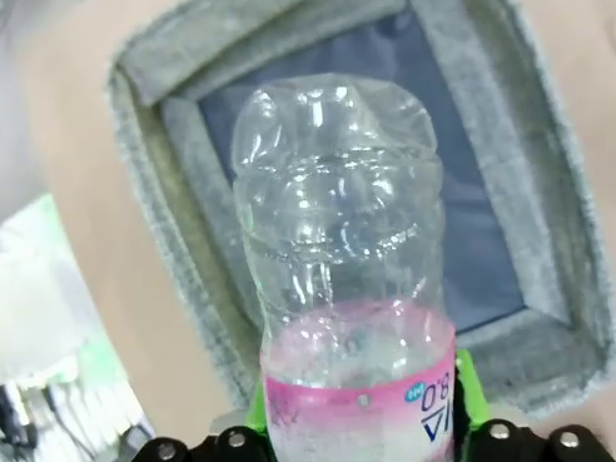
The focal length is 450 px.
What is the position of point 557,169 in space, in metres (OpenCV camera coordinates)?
(0.132, -0.034, 0.218)

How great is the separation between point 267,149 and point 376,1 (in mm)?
219

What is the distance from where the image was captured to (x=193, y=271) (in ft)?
0.848

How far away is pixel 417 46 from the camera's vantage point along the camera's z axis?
0.275 metres

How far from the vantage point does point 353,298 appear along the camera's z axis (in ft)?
0.316

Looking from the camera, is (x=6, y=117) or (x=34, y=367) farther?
(x=6, y=117)

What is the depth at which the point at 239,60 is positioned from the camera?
0.287 metres

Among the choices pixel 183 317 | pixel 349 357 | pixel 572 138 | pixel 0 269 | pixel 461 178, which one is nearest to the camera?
pixel 349 357

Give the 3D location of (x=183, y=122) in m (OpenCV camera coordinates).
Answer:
(-0.085, -0.075, 0.303)

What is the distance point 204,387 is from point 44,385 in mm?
294

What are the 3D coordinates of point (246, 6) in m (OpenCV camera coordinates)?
(-0.036, -0.127, 0.239)

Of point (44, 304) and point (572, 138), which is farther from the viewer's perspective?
point (44, 304)

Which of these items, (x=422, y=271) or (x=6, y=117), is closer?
(x=422, y=271)

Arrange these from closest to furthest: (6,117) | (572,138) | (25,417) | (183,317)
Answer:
(572,138)
(183,317)
(25,417)
(6,117)

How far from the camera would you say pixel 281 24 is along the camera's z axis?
0.882 ft

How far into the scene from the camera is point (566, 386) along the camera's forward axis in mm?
219

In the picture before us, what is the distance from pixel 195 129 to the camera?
11.96 inches

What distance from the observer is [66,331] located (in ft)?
1.552

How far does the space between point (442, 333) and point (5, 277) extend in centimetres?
47.5

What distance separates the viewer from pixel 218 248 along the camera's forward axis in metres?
0.305

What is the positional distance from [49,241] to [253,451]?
49.5 centimetres

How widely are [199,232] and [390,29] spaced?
0.595 ft

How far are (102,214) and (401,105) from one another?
0.294m
